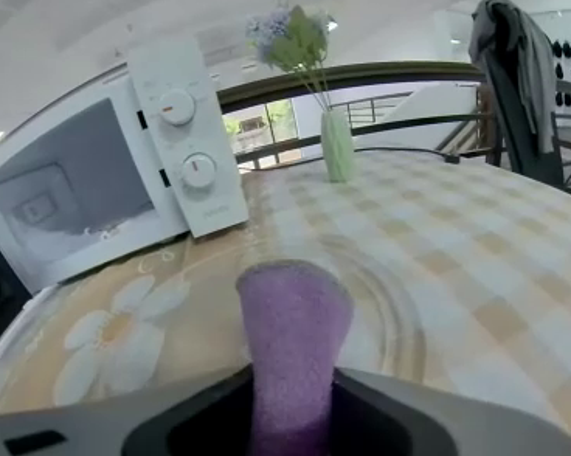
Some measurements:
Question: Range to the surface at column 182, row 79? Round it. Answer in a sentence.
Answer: From the lens, the surface at column 182, row 79 is about 23 cm away.

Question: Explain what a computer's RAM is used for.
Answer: RAM temporarily holds the data and programs a computer is currently using so they can be accessed quickly.

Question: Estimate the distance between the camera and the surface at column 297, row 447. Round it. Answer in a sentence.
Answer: The depth of the surface at column 297, row 447 is 7 cm.

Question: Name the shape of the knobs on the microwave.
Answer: Round

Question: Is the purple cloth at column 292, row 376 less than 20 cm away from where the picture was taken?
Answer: Yes

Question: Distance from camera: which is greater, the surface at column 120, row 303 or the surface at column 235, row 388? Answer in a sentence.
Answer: In this photo, of the surface at column 120, row 303 and the surface at column 235, row 388, the more distant one is the surface at column 120, row 303.

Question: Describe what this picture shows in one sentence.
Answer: A gripper holds a soft purple item over a table with a checkered, flower-printed covering, with a white microwave and a vase of flowers further back.

